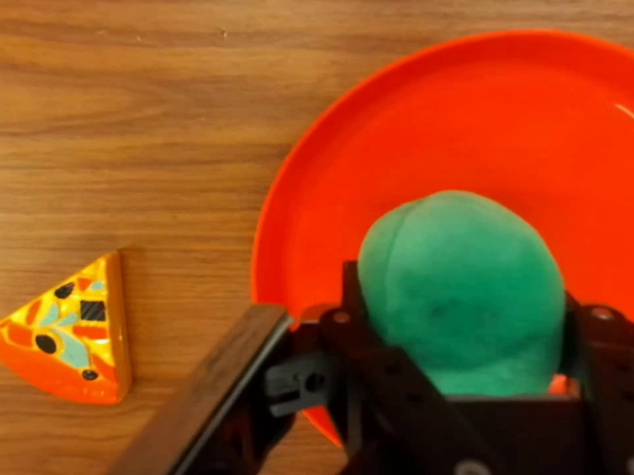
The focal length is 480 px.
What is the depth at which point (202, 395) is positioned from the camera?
9.8 centimetres

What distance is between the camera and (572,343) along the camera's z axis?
0.122 meters

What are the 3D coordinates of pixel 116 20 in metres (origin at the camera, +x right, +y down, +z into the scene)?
(-0.078, -0.085, 0.199)

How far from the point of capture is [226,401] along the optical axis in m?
0.098

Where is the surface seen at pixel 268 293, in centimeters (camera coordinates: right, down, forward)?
(-1.9, 2.2, 19.5)

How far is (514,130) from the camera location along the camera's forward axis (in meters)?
0.181

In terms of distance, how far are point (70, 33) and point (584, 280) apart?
21.3cm

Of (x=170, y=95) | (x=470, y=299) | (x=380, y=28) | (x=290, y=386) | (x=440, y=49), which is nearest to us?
(x=290, y=386)

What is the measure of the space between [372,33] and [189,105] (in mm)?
79

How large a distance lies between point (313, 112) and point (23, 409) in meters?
0.215

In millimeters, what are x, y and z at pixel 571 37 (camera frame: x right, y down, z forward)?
(84, -66, 153)

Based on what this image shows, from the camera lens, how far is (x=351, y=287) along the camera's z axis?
14.1 centimetres

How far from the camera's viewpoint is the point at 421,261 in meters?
0.129

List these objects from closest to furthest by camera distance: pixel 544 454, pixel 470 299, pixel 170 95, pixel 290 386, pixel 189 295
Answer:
pixel 544 454, pixel 290 386, pixel 470 299, pixel 170 95, pixel 189 295

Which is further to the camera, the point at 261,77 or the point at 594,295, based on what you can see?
the point at 261,77

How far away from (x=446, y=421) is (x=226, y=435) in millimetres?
44

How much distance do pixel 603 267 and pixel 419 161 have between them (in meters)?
0.088

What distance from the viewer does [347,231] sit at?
19.9 centimetres

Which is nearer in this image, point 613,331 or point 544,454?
point 544,454

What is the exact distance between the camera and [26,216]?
0.233 m

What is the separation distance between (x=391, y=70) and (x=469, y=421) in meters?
0.120

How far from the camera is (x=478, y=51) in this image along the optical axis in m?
0.165

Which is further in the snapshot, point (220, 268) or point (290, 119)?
point (220, 268)
